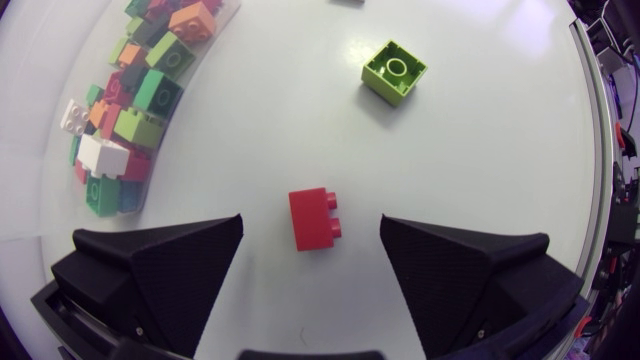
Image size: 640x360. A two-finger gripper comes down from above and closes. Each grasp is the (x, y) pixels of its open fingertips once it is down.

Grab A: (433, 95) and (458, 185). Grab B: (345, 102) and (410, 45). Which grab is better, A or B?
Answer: B

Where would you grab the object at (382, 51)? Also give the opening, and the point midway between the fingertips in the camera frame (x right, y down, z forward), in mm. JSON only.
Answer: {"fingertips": [[360, 56], [421, 104]], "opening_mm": 54, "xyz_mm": [56, -58, 142]}

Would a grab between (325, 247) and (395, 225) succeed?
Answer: No

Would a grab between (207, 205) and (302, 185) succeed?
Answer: No

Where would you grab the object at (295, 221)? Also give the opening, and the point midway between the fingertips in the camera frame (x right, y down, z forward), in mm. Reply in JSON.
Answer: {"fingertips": [[281, 220], [354, 207]], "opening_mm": 46, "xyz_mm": [4, 31, 134]}

